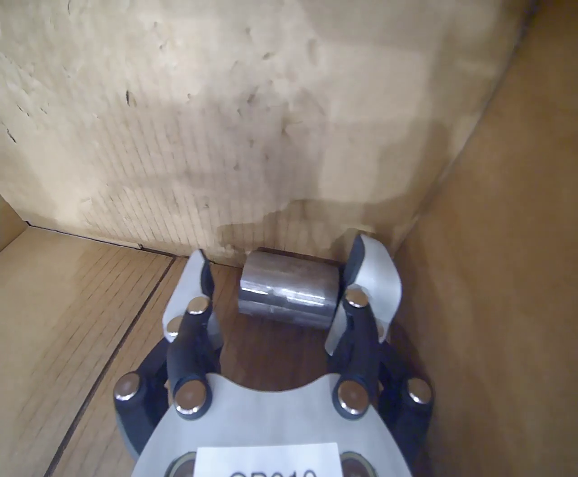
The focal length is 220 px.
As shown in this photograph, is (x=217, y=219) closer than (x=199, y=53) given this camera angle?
No

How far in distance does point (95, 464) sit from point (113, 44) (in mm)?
211

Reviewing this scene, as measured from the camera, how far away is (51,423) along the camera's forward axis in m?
0.114

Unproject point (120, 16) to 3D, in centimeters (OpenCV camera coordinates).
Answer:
(-6.6, -9.2, 8.0)

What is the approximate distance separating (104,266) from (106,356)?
74mm

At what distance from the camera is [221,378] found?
0.205 feet

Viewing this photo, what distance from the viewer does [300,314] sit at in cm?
14.1

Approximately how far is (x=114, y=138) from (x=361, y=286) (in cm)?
15.3

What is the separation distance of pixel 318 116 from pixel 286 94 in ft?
0.056

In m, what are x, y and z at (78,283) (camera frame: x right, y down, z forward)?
(-0.160, 0.035, 0.168)

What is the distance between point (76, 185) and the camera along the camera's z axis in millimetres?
147

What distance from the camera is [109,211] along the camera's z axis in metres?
0.160

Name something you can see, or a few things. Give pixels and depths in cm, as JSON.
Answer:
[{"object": "metal cylinder", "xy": [290, 293], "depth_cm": 14.0}]

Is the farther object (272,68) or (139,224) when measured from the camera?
(139,224)

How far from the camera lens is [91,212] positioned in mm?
164

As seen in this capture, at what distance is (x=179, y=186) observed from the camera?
0.446 ft

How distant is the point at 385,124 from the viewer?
95 mm

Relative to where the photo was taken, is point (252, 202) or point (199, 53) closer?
point (199, 53)
